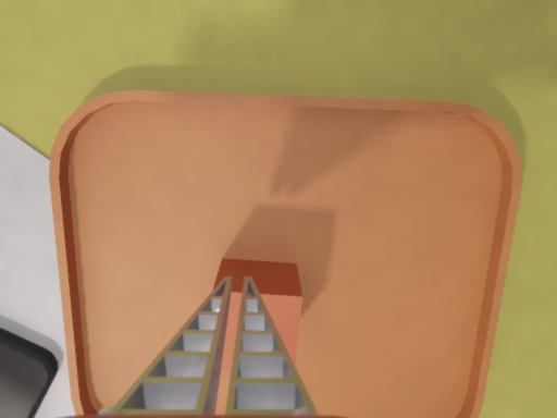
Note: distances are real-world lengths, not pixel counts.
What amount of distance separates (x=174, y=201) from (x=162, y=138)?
0.084 ft

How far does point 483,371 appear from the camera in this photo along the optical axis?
0.604ft

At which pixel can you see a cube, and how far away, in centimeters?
[274,293], 14.8 centimeters

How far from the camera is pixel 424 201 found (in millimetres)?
172

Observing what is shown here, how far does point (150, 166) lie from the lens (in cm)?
16.6

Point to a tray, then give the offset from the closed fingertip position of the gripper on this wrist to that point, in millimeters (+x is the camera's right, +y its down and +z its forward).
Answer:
(308, 198), offset (26, -29, 28)

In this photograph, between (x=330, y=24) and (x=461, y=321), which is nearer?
(x=330, y=24)

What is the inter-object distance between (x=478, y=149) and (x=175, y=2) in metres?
0.130

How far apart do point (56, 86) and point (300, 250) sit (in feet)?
0.381

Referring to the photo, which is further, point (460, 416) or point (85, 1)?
point (460, 416)

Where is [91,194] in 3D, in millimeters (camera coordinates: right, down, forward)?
(-75, -6, 168)

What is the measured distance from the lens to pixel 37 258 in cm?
17.8

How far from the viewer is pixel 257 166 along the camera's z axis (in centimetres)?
16.7

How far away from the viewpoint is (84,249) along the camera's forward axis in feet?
0.571

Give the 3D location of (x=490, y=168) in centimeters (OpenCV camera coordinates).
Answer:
(8.6, -1.6, 17.0)

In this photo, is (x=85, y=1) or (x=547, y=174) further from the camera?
(x=547, y=174)

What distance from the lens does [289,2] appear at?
0.514ft

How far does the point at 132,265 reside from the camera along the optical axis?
0.578ft

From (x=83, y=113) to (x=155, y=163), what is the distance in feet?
0.101
